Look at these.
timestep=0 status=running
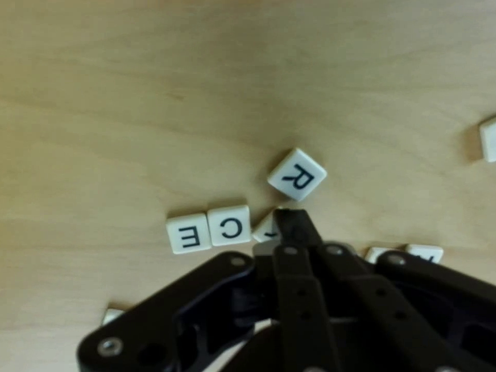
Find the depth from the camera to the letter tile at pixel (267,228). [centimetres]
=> Approximately 17.6 centimeters
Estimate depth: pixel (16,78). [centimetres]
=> Approximately 13.1 centimeters
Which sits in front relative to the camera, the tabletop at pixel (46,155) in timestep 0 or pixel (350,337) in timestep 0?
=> Pixel (350,337) in timestep 0
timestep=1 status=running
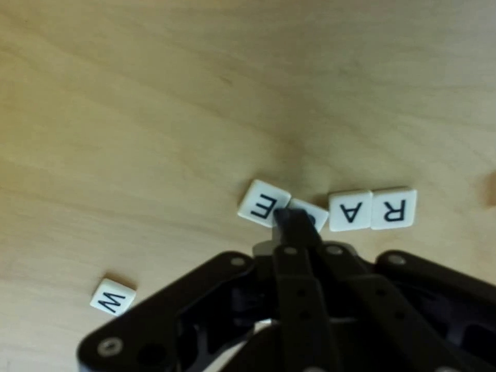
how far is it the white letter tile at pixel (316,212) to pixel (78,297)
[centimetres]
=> Approximately 13.1 centimeters
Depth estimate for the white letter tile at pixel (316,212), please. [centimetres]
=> Approximately 17.1 centimeters
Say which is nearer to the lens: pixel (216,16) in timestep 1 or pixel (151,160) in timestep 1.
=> Pixel (216,16) in timestep 1
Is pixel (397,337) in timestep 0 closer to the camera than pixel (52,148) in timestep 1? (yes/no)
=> Yes
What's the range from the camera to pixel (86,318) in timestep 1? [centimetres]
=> Approximately 20.2 centimeters
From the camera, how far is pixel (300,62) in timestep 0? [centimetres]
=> Approximately 14.2 centimeters
